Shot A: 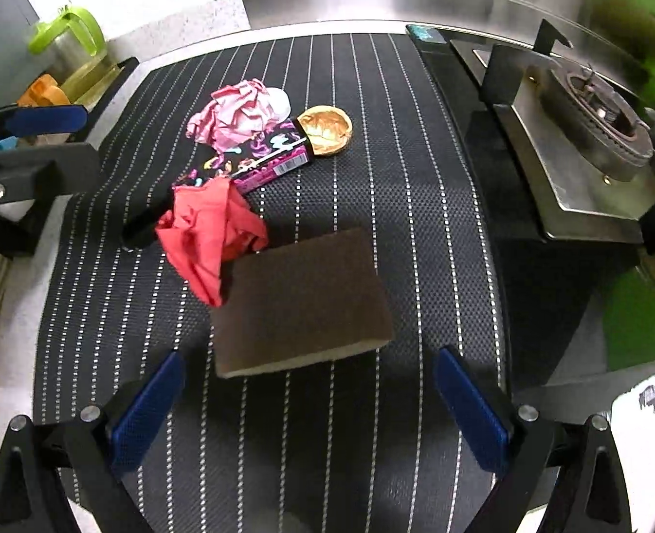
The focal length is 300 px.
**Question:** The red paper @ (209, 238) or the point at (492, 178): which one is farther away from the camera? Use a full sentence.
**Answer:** Between the red paper @ (209, 238) and the point at (492, 178), the greater distance from the camera belongs to the point at (492, 178).

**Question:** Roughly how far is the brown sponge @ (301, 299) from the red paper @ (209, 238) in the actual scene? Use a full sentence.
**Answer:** The real-world distance between the brown sponge @ (301, 299) and the red paper @ (209, 238) is approximately 0.044 meters.

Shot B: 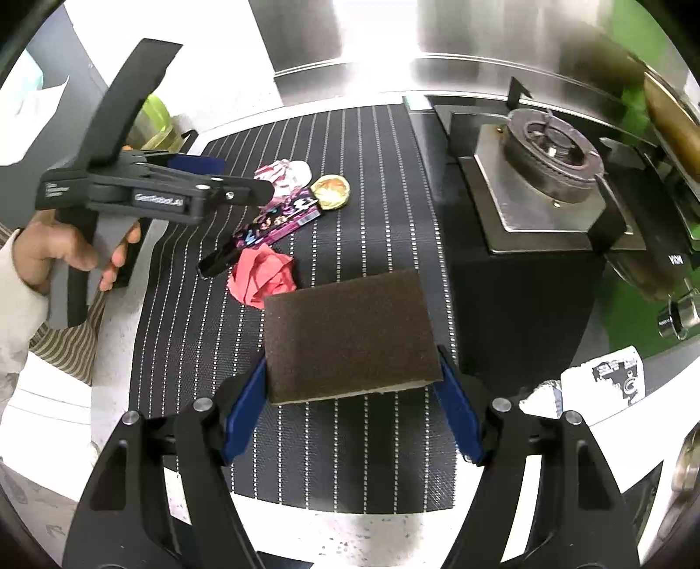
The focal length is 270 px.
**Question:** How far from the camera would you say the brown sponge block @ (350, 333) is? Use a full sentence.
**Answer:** From the viewpoint of this photo, the brown sponge block @ (350, 333) is 0.105 meters away.

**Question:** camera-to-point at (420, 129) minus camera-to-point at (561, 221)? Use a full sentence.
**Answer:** The depth of the point at (420, 129) exceeds that of the point at (561, 221) by 0.083 meters.

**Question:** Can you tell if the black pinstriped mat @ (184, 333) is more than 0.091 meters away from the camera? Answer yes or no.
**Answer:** Yes.

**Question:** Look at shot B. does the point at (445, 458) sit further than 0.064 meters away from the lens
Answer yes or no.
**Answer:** Yes.

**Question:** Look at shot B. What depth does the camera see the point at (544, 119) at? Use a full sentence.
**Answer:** Measured from the camera, the point at (544, 119) is 0.201 meters away.

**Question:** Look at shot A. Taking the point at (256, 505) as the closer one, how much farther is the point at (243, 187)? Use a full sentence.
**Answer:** The depth of the point at (243, 187) exceeds that of the point at (256, 505) by 0.044 meters.

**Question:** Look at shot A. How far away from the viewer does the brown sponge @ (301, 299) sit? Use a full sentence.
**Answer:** In camera coordinates, the brown sponge @ (301, 299) has a depth of 0.116 meters.

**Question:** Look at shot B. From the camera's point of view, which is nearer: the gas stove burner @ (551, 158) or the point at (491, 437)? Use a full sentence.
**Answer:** Of the gas stove burner @ (551, 158) and the point at (491, 437), the one in front from the camera's view is the point at (491, 437).

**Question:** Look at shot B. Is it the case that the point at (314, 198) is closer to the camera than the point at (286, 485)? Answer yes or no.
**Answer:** No.

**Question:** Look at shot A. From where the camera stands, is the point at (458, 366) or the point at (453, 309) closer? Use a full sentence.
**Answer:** Between the point at (458, 366) and the point at (453, 309), the one closer to the camera is the point at (458, 366).

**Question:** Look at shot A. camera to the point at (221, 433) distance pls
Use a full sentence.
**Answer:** In camera coordinates, the point at (221, 433) has a depth of 0.120 meters.

